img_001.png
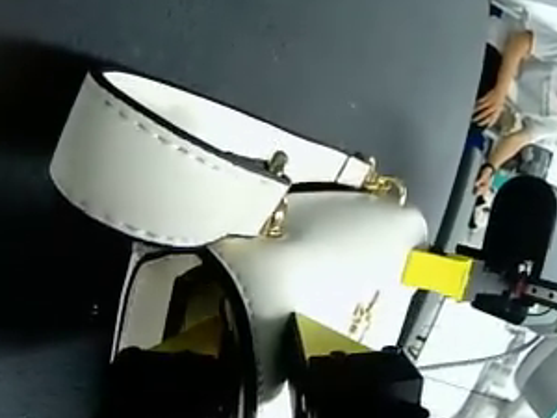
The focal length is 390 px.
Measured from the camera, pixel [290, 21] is 13cm away.
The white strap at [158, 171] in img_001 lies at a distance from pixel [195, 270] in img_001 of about 5cm.
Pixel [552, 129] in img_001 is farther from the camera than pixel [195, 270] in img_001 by 123cm.
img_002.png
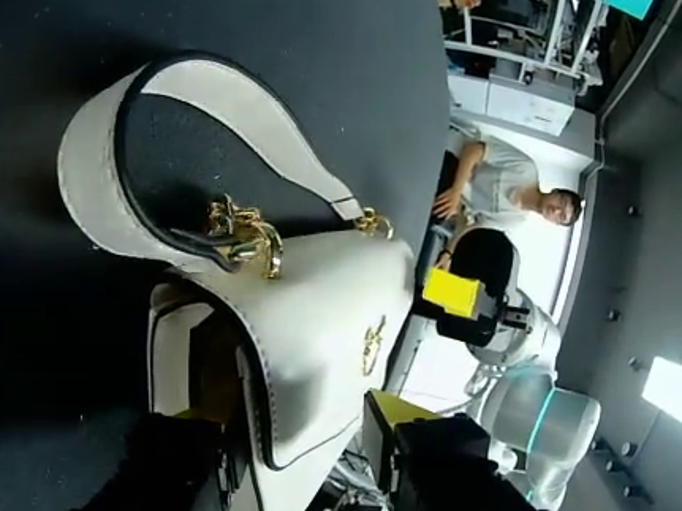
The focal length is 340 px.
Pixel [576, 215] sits 134cm from the camera.
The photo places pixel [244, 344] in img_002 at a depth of 8cm.
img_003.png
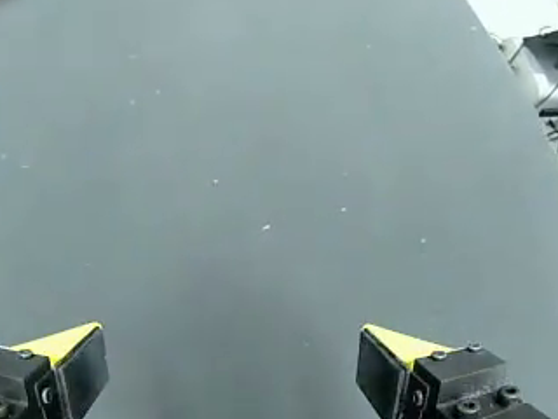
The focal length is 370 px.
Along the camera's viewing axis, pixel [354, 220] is 26cm out.
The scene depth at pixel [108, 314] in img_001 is 11cm.
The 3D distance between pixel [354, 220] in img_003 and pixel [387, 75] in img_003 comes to 14cm.
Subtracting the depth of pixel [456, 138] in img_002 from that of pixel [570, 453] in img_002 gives -116cm.
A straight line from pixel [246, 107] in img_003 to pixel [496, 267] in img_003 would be 24cm long.
